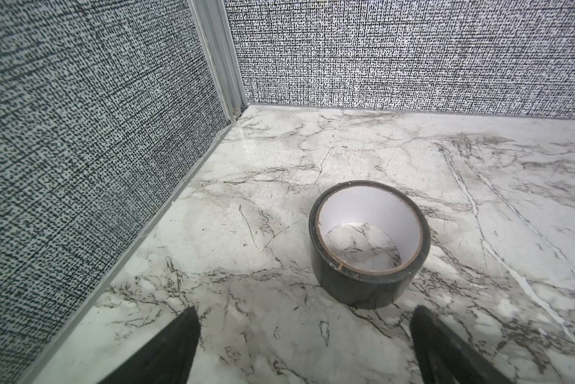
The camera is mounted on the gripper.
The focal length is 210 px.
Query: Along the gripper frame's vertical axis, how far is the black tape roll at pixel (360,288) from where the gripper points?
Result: 0.034 meters down
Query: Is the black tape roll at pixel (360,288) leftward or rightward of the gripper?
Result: right
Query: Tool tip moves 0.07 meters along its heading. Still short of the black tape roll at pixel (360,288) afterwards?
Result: nope
